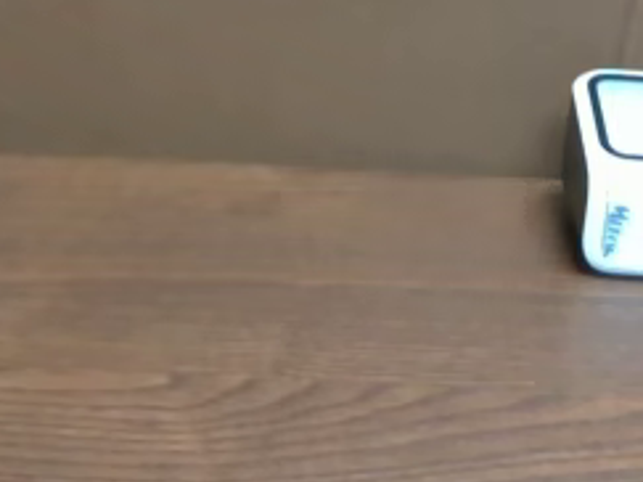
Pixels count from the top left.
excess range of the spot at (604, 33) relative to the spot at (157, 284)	10.3 centimetres.
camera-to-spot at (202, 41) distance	61.9 centimetres.
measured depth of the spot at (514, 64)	59.8 centimetres.
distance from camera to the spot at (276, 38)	61.1 centimetres.
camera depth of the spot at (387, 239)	53.2 centimetres.
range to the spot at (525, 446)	36.3 centimetres.
